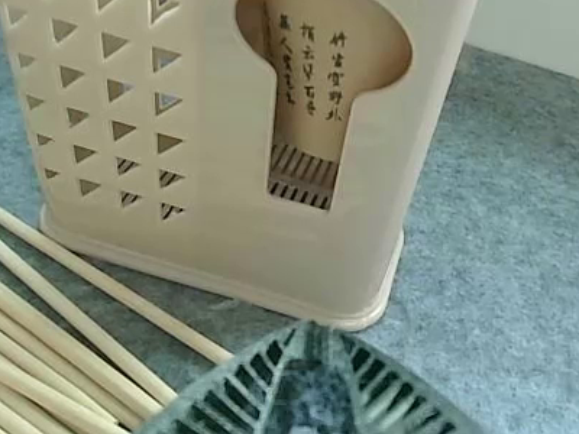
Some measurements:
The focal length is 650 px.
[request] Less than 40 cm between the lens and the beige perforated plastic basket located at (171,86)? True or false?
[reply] True
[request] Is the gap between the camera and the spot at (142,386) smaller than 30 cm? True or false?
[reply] True
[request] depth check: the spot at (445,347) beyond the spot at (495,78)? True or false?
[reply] False
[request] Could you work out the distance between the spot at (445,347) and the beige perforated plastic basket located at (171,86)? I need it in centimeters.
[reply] ~14.0 cm
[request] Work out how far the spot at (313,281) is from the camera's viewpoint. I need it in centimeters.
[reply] ~24.1 cm
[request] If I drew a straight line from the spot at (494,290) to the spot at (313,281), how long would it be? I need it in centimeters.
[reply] ~8.6 cm
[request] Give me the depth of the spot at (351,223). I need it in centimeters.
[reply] ~21.7 cm
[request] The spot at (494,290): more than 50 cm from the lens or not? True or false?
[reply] False
